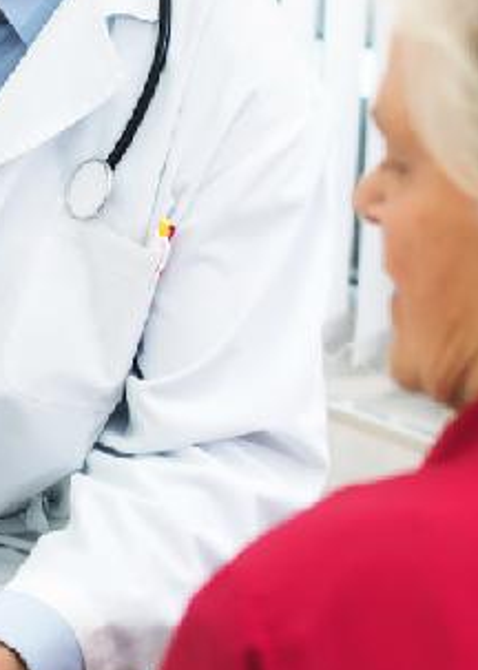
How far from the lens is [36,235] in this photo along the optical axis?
1310 millimetres

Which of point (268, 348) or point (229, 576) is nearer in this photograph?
point (229, 576)

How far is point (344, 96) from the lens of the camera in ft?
8.69

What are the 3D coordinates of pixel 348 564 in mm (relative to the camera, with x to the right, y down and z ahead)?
(39, 83, 635)

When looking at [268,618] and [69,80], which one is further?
[69,80]

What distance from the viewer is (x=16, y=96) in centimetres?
130

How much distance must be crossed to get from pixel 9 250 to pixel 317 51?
4.75 ft

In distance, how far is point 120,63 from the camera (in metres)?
1.32

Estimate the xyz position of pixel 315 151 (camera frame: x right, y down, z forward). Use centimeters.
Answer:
(6, -15, 137)

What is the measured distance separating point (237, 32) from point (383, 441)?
1.39 m

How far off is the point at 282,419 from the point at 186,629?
2.25ft

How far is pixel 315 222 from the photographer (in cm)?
137

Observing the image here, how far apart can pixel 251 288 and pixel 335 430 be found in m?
1.40

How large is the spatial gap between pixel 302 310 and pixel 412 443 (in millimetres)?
1319

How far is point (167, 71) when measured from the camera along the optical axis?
1.34 m

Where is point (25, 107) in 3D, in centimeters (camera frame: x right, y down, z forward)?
(-16, -17, 130)

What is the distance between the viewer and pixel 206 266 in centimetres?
133

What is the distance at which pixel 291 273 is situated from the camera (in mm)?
1356

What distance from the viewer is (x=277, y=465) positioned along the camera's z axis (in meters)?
1.36

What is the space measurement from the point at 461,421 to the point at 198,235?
615 millimetres
